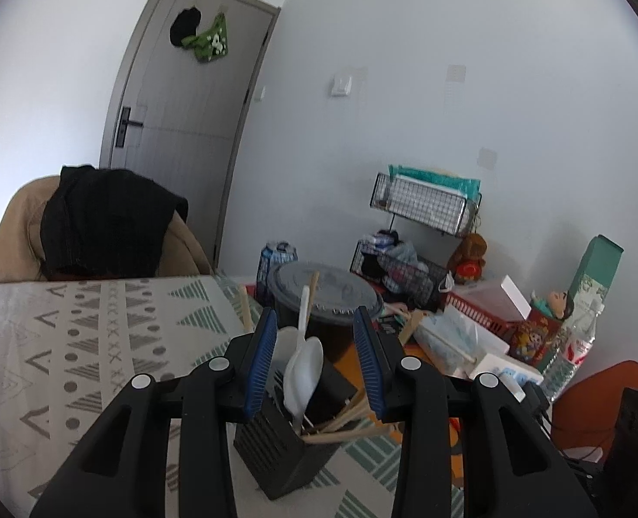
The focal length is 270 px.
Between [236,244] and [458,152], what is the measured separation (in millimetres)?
1362

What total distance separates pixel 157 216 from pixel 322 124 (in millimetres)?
823

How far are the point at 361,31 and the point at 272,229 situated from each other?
104.7 cm

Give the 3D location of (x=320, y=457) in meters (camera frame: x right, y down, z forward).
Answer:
(0.002, 0.134, 0.143)

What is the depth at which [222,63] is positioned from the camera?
1224 millimetres

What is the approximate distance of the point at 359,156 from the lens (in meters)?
0.906

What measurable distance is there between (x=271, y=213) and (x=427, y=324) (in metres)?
1.023

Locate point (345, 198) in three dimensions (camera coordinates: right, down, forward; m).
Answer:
(0.100, -0.222, 0.964)

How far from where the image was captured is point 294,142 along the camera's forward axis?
115.7 centimetres

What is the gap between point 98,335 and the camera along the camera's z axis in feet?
0.819

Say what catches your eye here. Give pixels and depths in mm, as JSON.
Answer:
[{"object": "black slotted holder", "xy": [283, 450], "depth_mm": 134}, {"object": "white spoon", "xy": [303, 377], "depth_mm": 138}]

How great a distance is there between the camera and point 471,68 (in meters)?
0.552

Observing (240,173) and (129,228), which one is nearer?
(129,228)

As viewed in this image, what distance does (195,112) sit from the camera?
128.7 cm

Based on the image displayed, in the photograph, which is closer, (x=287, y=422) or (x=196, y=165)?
(x=287, y=422)

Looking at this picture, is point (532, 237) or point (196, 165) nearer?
point (532, 237)

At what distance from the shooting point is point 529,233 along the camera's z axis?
1.692 ft

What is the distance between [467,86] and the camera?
57.8 cm
